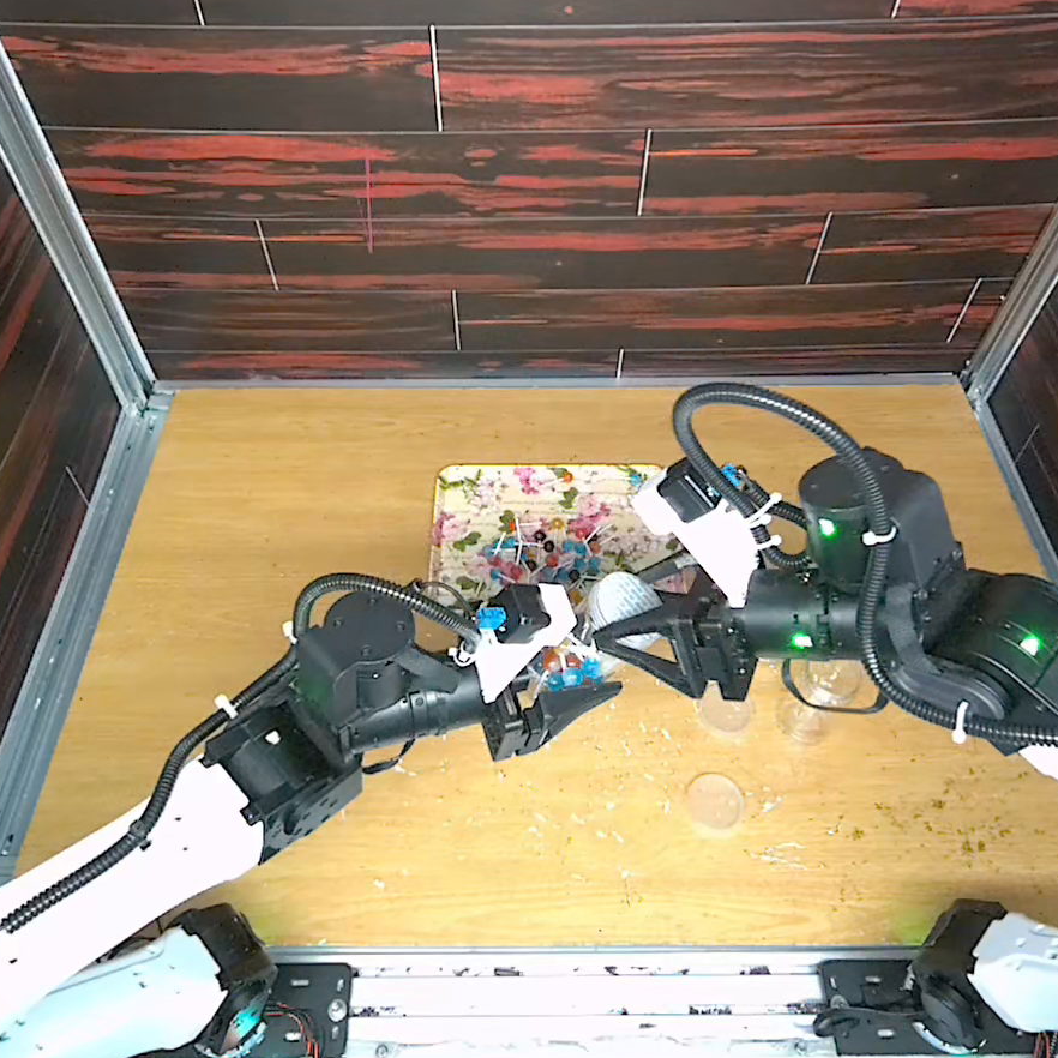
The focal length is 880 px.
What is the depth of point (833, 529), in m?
0.463
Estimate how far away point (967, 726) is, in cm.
45.2
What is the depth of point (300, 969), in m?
0.768
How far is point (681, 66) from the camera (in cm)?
88.7
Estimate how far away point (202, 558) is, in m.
1.040
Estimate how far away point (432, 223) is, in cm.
103.5
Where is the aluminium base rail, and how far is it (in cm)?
(481, 1029), 75.1 cm
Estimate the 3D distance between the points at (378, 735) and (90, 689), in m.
0.518
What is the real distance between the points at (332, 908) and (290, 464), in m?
0.539
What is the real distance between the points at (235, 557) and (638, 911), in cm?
58.4
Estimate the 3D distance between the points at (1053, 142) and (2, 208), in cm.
116.1
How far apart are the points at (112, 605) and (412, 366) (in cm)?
49.0
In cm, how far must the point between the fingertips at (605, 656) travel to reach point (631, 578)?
7.8
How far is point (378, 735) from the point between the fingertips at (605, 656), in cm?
18.0
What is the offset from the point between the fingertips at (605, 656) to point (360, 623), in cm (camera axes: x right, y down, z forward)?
-16.4, -4.6, -11.8
